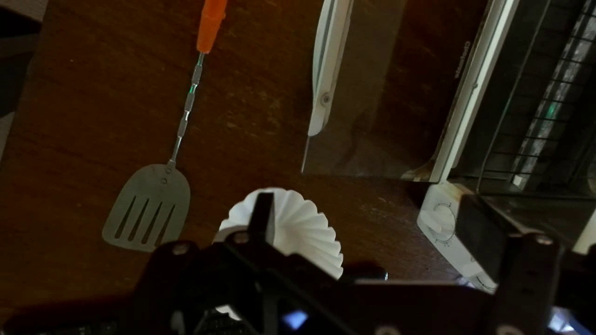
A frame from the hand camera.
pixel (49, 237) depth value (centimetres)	35.0
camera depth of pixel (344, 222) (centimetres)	43.2
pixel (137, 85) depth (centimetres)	31.0
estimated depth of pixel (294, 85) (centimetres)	34.9
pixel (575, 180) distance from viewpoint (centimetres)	41.3
